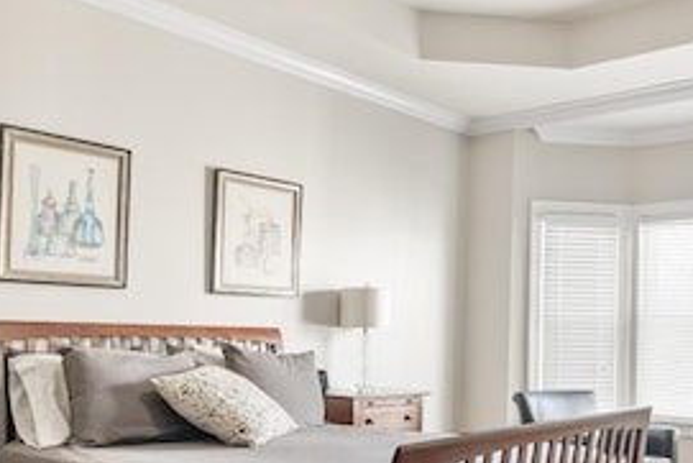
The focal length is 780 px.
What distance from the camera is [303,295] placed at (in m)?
4.79

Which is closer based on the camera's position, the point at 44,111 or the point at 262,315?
the point at 44,111

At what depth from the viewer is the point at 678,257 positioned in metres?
5.30

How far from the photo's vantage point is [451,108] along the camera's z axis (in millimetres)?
5613

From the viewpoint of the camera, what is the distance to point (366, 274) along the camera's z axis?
514 centimetres

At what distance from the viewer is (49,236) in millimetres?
3854

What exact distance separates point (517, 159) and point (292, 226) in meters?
1.84

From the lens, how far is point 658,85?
15.6 feet

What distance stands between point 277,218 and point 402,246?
1063mm

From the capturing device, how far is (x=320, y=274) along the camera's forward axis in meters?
4.89

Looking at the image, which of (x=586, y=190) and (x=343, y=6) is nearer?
(x=343, y=6)

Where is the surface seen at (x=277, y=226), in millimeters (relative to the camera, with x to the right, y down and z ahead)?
(-359, -11, 4655)

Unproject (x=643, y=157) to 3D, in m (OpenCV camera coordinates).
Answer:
(2.19, -0.56, 5.57)

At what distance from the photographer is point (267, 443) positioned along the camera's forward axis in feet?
10.9

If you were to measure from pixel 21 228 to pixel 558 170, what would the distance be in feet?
11.5

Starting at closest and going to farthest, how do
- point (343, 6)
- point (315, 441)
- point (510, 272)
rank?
point (315, 441) < point (343, 6) < point (510, 272)

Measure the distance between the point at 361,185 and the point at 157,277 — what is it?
1.50 meters

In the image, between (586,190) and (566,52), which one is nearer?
(566,52)

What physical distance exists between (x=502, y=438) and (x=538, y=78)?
2999 mm

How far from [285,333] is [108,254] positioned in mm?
1100

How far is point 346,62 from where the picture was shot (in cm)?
481

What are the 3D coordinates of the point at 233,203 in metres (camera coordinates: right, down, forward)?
(-0.57, -0.13, 4.49)

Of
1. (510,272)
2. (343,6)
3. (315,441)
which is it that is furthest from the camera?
(510,272)
